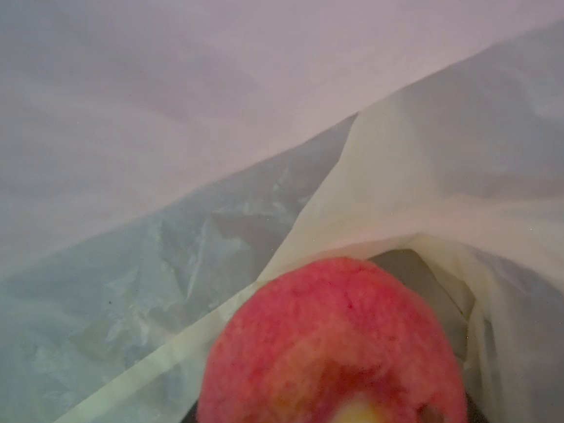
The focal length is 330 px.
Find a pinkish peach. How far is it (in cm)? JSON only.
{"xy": [333, 363], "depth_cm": 6.6}
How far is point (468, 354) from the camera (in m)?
0.108
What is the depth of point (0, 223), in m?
0.183
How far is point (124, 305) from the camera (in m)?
0.143
